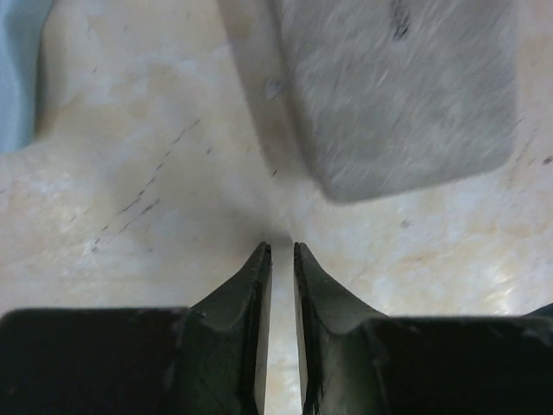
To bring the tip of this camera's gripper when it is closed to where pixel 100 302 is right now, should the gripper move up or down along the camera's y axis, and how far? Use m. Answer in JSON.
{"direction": "down", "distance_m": 0.021}

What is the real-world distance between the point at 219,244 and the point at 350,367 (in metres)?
0.110

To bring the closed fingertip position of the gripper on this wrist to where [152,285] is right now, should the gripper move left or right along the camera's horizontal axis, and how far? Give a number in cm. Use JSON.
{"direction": "left", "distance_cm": 5.7}

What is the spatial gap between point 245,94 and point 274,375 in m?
0.137

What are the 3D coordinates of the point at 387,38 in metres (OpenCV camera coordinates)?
(0.033, -0.052, 0.103)

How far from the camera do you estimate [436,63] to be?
0.352 feet

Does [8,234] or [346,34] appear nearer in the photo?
[346,34]

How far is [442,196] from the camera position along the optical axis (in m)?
0.165

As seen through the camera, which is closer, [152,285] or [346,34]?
[346,34]

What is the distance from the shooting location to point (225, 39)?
0.127 m

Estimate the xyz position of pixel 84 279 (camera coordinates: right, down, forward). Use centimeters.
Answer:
(-8.2, 3.0, 14.0)

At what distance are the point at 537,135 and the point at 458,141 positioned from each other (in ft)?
0.282

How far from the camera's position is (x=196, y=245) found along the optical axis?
146 millimetres

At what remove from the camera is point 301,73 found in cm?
10.1

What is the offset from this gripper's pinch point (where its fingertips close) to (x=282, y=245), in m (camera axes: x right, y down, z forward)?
(0.000, -0.002, 0.005)

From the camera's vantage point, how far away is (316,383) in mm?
61

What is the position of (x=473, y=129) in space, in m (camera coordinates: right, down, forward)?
(0.066, -0.027, 0.115)

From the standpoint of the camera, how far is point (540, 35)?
0.153m

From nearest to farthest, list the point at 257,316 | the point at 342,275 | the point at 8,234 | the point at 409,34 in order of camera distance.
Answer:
1. the point at 257,316
2. the point at 409,34
3. the point at 8,234
4. the point at 342,275

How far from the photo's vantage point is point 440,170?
117 millimetres

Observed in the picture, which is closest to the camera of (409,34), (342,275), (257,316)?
(257,316)

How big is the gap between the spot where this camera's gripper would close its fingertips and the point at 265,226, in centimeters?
1.4

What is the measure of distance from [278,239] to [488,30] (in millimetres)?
108

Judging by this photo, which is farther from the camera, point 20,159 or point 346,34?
point 20,159

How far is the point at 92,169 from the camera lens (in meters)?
0.129

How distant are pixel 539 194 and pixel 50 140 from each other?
230 mm

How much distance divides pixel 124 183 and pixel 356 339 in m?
0.120
